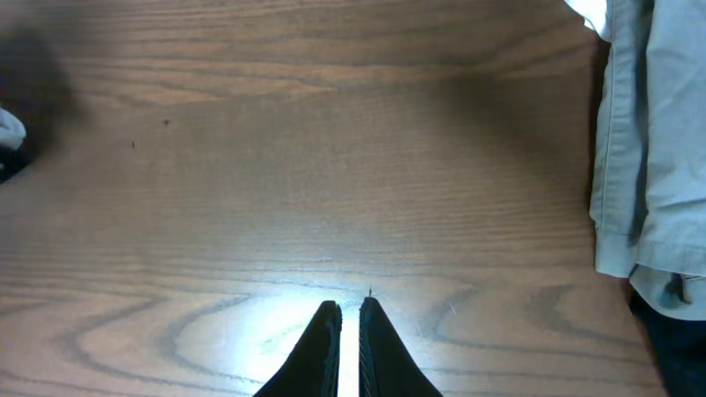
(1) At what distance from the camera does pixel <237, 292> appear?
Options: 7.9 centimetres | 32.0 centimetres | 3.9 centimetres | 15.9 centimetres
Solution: 32.0 centimetres
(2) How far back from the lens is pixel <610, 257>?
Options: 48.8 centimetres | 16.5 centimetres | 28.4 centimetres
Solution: 28.4 centimetres
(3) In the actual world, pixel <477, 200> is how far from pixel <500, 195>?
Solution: 2.0 centimetres
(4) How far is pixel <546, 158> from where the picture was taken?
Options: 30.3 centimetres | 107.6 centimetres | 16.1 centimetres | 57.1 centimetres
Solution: 30.3 centimetres
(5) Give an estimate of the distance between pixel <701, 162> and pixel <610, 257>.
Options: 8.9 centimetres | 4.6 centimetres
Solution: 8.9 centimetres
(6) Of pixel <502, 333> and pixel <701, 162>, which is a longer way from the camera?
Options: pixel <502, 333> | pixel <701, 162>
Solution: pixel <502, 333>
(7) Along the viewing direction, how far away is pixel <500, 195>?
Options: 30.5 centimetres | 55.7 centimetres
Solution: 30.5 centimetres
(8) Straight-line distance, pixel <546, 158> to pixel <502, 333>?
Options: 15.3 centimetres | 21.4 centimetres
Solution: 15.3 centimetres
